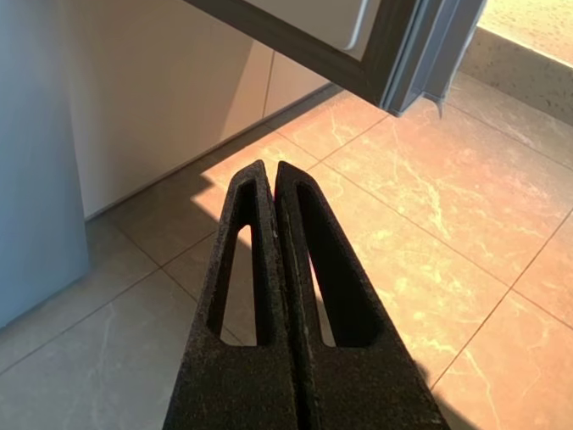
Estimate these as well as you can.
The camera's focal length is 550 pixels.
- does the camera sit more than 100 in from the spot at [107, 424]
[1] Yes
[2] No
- [2]
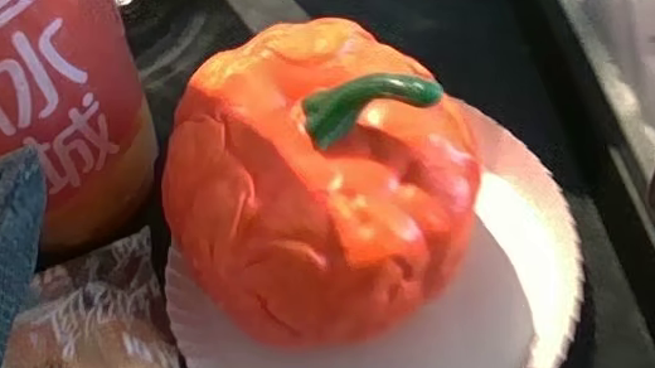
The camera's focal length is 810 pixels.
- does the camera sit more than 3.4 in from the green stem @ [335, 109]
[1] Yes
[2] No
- [1]
